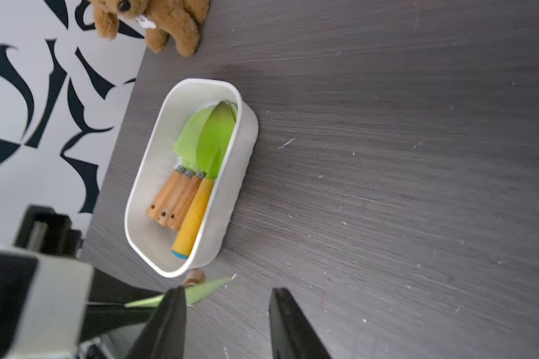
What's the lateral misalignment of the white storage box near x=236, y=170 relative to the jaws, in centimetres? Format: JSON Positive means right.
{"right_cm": 0.2}
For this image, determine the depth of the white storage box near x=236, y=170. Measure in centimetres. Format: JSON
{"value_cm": 33.9}
